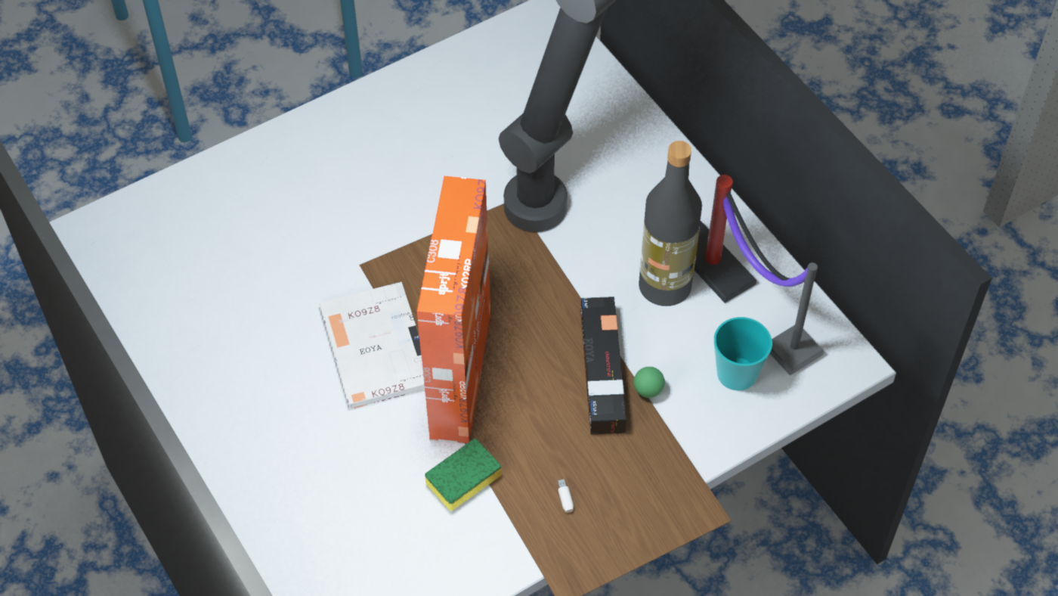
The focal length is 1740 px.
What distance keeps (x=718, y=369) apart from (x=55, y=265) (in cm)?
87.9

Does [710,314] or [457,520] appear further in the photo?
[710,314]

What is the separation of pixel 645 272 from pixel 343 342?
43.0cm

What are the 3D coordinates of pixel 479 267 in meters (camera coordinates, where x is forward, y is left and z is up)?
(2.224, 0.063, 0.039)

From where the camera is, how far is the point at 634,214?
2.547m

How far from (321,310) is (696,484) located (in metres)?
0.577

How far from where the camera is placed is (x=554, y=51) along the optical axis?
2196 millimetres

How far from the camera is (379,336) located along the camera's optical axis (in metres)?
2.406

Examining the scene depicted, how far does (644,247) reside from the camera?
238.1 centimetres

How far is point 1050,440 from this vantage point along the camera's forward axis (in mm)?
3131

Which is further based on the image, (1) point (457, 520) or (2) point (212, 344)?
(2) point (212, 344)

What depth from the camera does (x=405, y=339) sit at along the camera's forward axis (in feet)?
7.880

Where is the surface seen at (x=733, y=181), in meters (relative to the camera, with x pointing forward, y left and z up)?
(2.800, -0.330, 0.188)

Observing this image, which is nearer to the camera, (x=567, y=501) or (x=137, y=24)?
(x=567, y=501)

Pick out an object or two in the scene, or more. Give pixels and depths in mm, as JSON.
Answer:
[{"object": "book", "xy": [375, 345], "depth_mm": 2397}, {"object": "ball", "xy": [649, 382], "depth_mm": 2335}]

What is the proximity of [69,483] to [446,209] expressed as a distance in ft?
4.080

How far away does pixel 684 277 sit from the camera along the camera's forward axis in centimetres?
240.6

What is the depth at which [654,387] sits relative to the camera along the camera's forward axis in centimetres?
233.6
